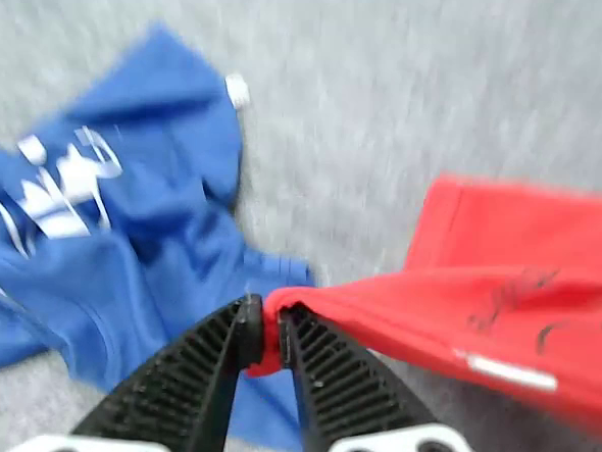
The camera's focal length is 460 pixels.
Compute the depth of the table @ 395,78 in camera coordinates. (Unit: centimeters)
Roughly 32.6 centimeters.
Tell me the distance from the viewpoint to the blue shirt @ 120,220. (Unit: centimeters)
Approximately 25.6 centimeters.
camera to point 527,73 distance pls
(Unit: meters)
Roughly 0.330 meters from the viewpoint.
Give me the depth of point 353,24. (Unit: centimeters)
Around 33.8 centimeters.
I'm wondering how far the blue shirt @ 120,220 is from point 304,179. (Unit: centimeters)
Somewhere around 11.6 centimeters.
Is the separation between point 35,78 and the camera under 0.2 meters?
No.
